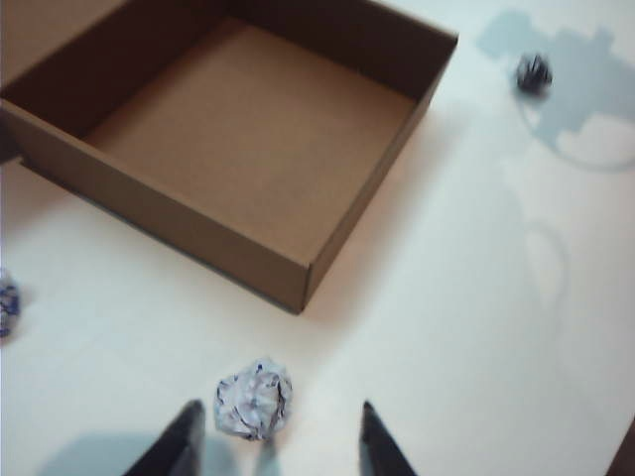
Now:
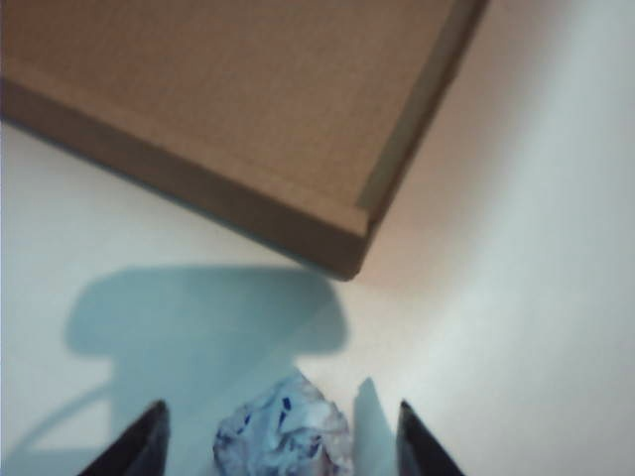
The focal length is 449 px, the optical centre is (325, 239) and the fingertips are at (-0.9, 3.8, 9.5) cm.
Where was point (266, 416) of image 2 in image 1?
[247, 377]
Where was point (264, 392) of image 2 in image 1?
[245, 367]
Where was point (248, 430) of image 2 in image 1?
[237, 383]
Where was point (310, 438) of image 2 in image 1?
[272, 378]
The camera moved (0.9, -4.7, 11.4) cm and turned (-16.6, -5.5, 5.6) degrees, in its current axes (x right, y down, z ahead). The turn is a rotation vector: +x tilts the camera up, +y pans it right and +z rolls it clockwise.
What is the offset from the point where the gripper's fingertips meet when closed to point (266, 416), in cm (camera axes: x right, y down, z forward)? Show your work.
Same point in image 1: (247, 377)
Lens distortion: small
Without the rotation = (247, 377) rotated by (16.6, 5.5, -5.6) degrees = (300, 247)
Shift in y = 247 − 416 = -169 px
Pixels from centre = 247 − 239 = 8 px
Depth = (focal length × move down − pixels from centre × move ahead) / shift = (449 × (-4.7) − 8 × 11.4) / (-169) = (-2110.3 − 91.2) / (-169) = -2201.5 / (-169) = 13.0 cm
Right of the camera = (x − centre x) × depth / focal length = (266 − 325) × 13.0 / 449 = -1.7 cm
Down from the camera = (y − centre y) × depth / focal length = (416 − 239) × 13.0 / 449 = 5.1 cm
From the fingertips = (right, down, depth) − fingertips = (-1.7, 5.1, 13.0) − (-0.9, 3.8, 9.5) = (-0.8, 1.3, 3.5) cm
If I closed now, would that point be between the fingertips? no
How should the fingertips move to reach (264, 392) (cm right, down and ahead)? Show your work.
Same point in image 1: (245, 367)
Lens distortion: small
Without the rotation = (245, 367) rotated by (16.6, 5.5, -5.6) degrees = (297, 238)
Shift in y = 238 − 392 = -154 px
Pixels from centre = 238 − 239 = -1 px
Depth = (focal length × move down − pixels from centre × move ahead) / shift = (449 × (-4.7) − (-1) × 11.4) / (-154) = (-2110.3 − (-11.4)) / (-154) = -2098.9 / (-154) = 13.6 cm
Right of the camera = (x − centre x) × depth / focal length = (264 − 325) × 13.6 / 449 = -1.8 cm
Down from the camera = (y − centre y) × depth / focal length = (392 − 239) × 13.6 / 449 = 4.6 cm
From the fingertips = (right, down, depth) − fingertips = (-1.8, 4.6, 13.6) − (-0.9, 3.8, 9.5) = (-0.9, 0.8, 4.1) cm
If I closed now, would that point be between the fingertips? no
